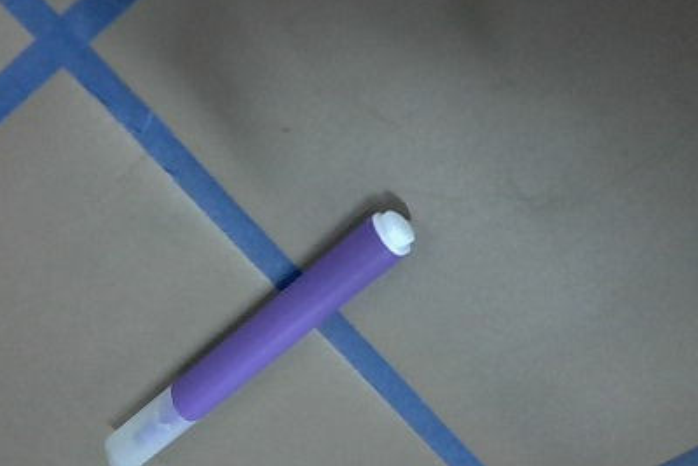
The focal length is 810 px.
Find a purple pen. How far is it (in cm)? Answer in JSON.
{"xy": [381, 241], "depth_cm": 22.2}
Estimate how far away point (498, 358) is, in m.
0.256
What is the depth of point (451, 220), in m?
0.233
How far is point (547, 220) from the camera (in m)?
0.232
